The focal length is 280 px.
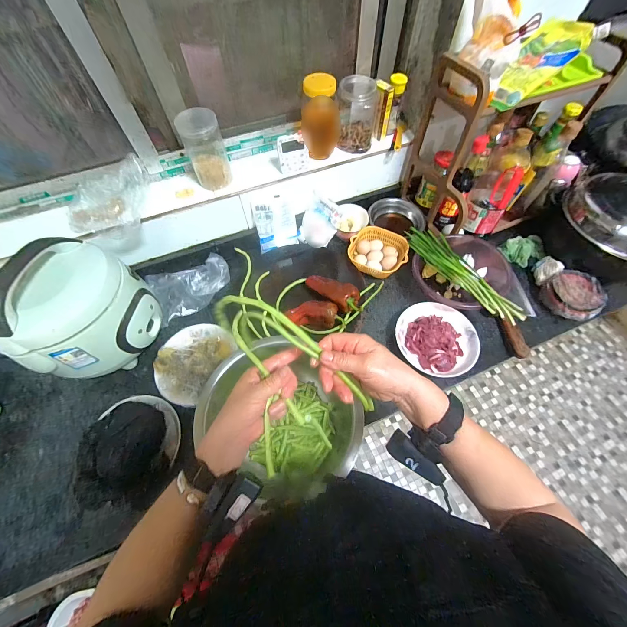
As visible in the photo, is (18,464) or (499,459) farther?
(18,464)

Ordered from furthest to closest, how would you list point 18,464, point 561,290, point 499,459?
point 561,290 → point 18,464 → point 499,459

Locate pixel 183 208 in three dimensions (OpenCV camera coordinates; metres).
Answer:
(-0.311, -0.250, 0.660)

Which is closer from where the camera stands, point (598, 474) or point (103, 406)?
point (103, 406)

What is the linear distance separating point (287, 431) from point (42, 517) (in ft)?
1.606

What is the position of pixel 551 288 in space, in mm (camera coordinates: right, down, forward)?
(586, -61, 680)

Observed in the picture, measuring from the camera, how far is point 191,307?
68.7 cm

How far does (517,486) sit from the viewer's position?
31.6cm

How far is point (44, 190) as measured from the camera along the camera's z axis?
61.9 cm

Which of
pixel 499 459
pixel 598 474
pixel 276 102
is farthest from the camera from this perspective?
pixel 598 474

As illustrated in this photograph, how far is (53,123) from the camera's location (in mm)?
630

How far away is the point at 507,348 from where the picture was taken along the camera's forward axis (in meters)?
0.662

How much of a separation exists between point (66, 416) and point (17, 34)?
2.484 ft

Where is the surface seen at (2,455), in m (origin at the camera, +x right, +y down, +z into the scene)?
(-0.654, 0.298, 0.582)

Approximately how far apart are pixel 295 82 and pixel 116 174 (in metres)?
0.522

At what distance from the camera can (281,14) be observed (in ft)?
2.120

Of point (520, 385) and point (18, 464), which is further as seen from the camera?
point (520, 385)

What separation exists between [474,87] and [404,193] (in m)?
0.306

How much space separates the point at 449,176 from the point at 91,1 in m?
0.742

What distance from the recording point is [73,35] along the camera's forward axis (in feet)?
1.474

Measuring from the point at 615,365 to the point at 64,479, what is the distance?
215.9 centimetres

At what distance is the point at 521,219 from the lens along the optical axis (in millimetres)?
805

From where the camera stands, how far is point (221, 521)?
0.299 meters
